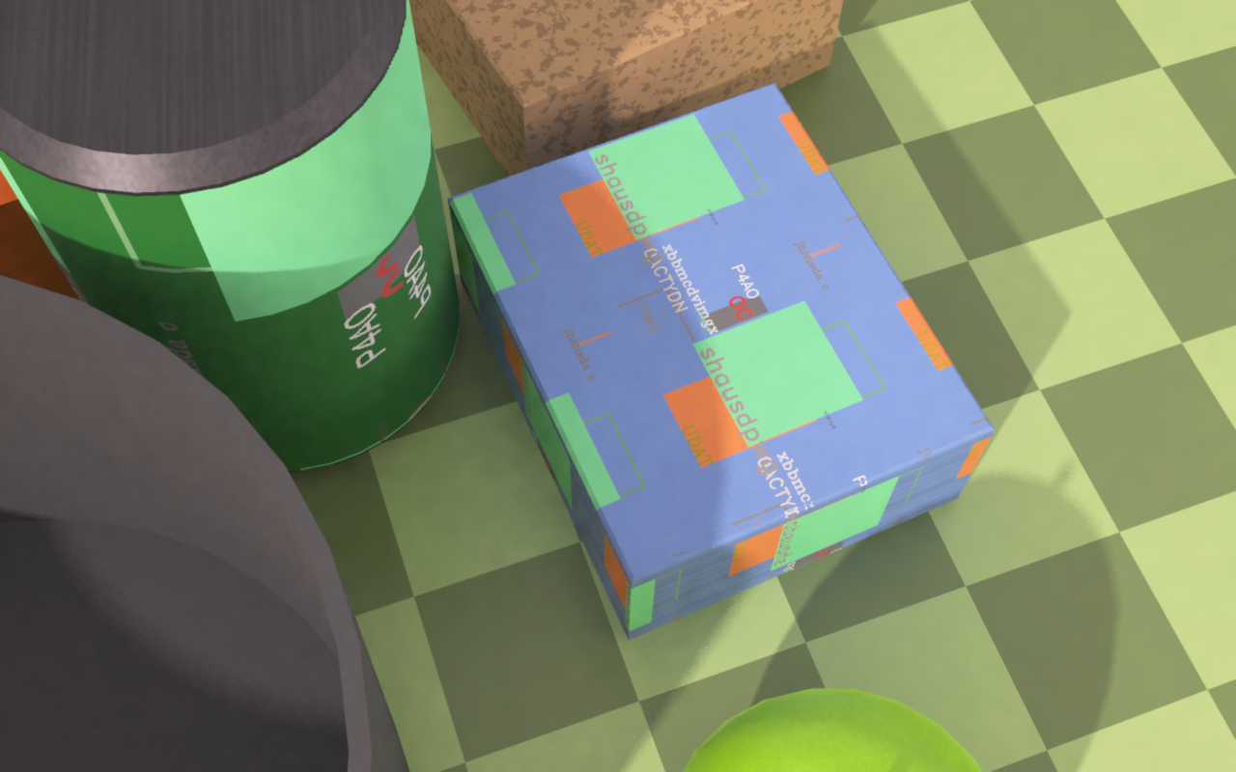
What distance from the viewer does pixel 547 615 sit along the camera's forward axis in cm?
29.9

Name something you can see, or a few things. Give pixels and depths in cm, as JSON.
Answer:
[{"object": "box", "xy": [712, 355], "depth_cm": 28.8}]

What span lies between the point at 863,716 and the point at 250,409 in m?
0.130

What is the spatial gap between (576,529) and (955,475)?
0.079 meters

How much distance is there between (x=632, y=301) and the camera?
29.4 cm

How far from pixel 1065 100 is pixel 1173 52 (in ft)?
0.112

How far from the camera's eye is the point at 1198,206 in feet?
1.143

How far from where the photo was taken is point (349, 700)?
19.4cm

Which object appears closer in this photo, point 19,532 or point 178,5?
point 178,5

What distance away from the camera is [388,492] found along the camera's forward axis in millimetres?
311

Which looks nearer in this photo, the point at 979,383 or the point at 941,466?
the point at 941,466

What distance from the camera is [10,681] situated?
0.942ft

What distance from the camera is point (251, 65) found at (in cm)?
22.5

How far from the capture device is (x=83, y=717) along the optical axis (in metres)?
0.284

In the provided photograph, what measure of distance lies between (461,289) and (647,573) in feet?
0.324

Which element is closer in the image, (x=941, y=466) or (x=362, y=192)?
(x=362, y=192)

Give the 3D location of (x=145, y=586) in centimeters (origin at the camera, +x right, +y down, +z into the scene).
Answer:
(-9.7, 4.1, 29.7)

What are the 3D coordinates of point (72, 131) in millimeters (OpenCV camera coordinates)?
(-82, -38, 219)
